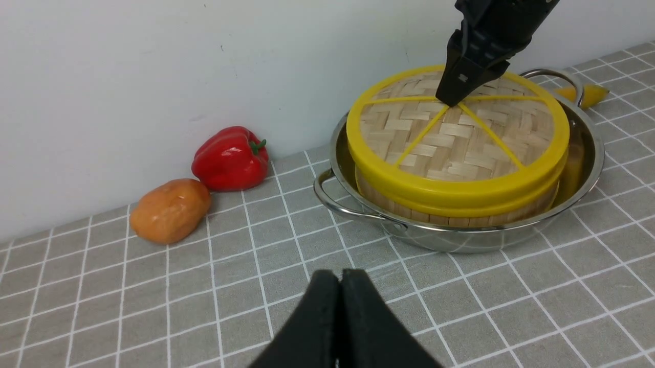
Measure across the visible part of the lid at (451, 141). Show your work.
Physical size ~ 20.8 cm
Opposite edges: (346, 130), (566, 153)
Apparent size = sqrt((566 - 346)**2 + (153 - 130)**2) = 221 px
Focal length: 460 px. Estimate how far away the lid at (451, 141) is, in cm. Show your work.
Depth = focal length * physical size / apparent size = 460 * 20.8 / 221 = 43.3 cm
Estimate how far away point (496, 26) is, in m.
0.384
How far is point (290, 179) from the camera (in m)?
0.584
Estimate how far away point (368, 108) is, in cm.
50.3
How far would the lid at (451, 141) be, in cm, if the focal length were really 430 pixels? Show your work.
Depth = focal length * physical size / apparent size = 430 * 20.8 / 221 = 40.5 cm
